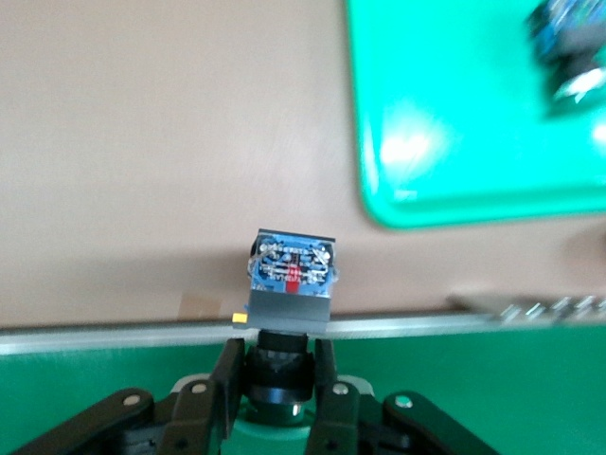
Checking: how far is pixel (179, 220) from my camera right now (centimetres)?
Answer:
roughly 26.8 cm
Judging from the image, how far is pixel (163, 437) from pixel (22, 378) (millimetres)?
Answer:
roughly 166 mm
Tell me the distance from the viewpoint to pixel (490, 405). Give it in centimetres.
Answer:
roughly 20.9 cm
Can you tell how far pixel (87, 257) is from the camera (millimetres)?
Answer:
roughly 268 mm
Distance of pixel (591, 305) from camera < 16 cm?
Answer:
no
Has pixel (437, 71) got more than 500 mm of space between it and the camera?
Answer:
no
